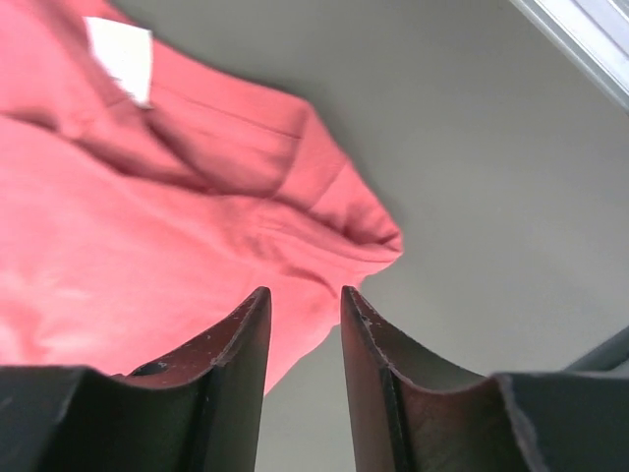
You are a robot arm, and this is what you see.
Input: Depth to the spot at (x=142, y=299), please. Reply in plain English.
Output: The spot at (x=142, y=299) sits 0.222m from the camera.
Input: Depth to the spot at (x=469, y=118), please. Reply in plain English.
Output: The spot at (x=469, y=118) sits 0.173m from the camera.
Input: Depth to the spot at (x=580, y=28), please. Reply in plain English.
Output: The spot at (x=580, y=28) sits 0.159m from the camera.
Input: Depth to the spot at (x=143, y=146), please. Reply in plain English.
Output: The spot at (x=143, y=146) sits 0.189m from the camera.
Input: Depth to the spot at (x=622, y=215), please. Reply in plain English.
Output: The spot at (x=622, y=215) sits 0.187m from the camera.
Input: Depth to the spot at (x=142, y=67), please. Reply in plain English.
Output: The spot at (x=142, y=67) sits 0.178m from the camera.
